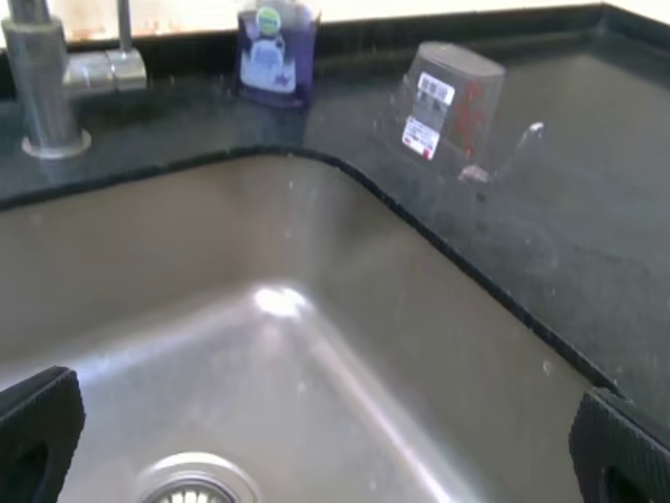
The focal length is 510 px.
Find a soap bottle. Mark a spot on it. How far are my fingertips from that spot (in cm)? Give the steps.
Where the fingertips would meet: pixel (328, 409), depth ≈ 9.7 cm
Soap bottle: pixel (277, 16), depth ≈ 47.6 cm
Forward = object depth - fingertip depth = 47.6 - 9.7 = 37.9 cm
Right of the fingertips ≈ -4.6 cm
Down from the fingertips ≈ -23.5 cm
Straight-line distance = √(forward² + right² + down²) = √(37.9² + (-4.6)² + (-23.5)²) = 44.8 cm
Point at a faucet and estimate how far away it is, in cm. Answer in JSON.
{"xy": [58, 76], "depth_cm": 35.7}
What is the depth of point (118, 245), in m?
0.405
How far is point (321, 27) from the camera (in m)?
0.587
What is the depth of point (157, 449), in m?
0.405
